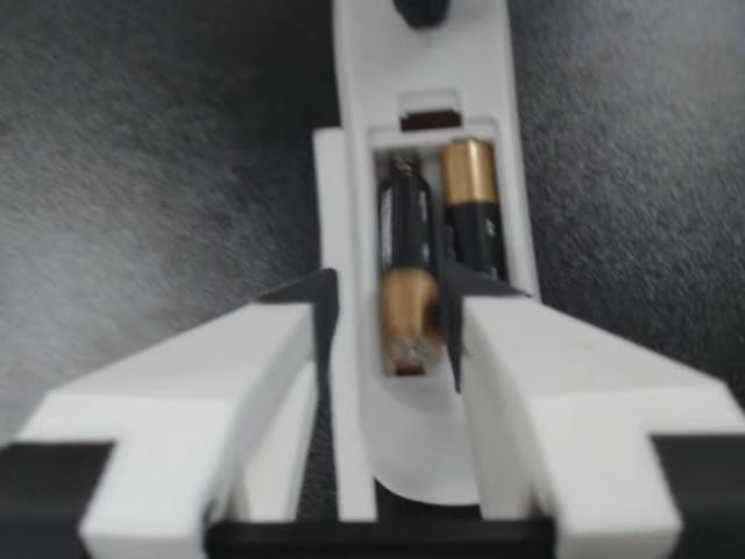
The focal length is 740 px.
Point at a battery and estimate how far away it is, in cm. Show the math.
Pixel: (410, 288)
Opposite edges: (380, 264), (436, 261)
Size in the image = √((436 − 380)² + (264 − 261)²) = 56 px
True size ≈ 1.3 cm
Distance from the camera = focal length × true size / size in the image = 740 × 1.3 / 56 = 17.2 cm
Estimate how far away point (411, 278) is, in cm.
16.9
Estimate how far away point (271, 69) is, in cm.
21.7
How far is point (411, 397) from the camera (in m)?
0.17
